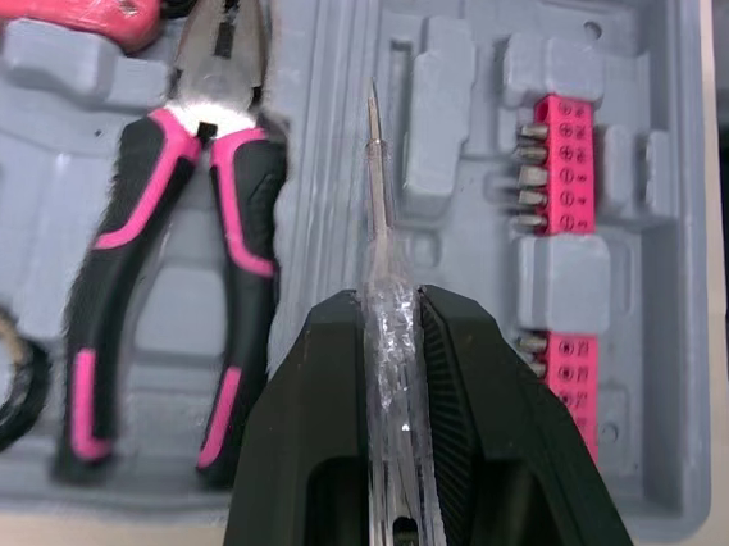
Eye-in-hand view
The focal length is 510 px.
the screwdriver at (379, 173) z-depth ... 12.4 centimetres.
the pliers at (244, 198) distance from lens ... 14.5 centimetres.
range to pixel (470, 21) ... 18.0 centimetres.
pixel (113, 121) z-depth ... 15.0 centimetres.
